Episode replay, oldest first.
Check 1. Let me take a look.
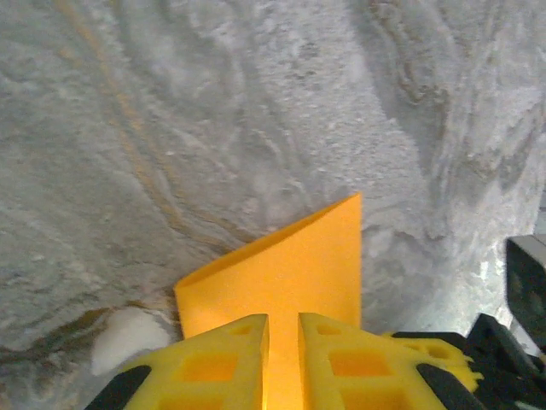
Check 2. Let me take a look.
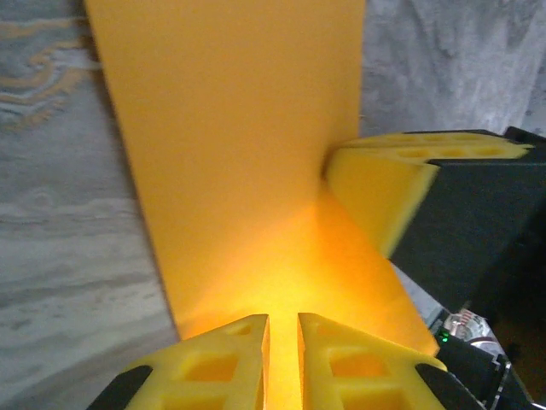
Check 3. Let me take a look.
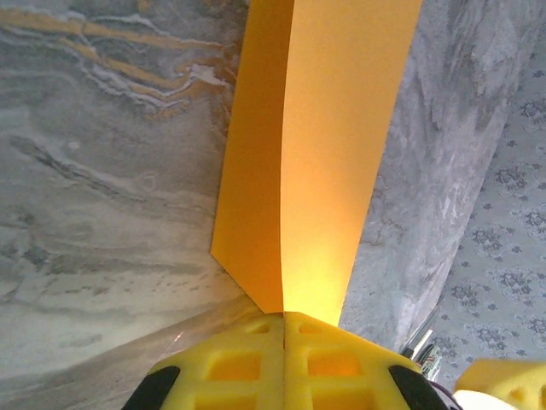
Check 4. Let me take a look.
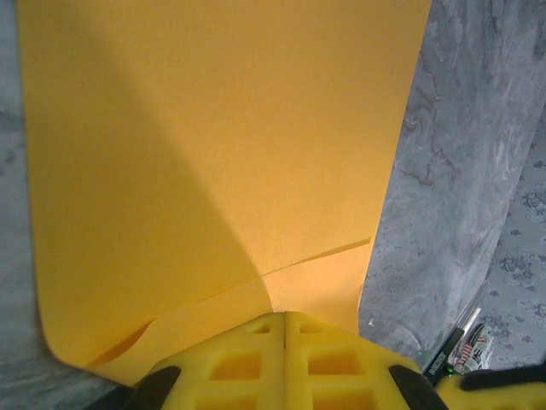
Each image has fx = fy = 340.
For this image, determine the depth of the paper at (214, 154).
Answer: 0.061 metres
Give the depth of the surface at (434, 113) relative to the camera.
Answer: 0.140 metres
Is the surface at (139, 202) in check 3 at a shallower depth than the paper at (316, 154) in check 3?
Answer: yes
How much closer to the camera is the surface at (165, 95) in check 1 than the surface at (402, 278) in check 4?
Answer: 0.088 metres
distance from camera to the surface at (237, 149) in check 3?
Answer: 0.082 metres
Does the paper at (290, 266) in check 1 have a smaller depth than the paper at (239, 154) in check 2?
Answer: no
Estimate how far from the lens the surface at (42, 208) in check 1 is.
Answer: 0.074 metres
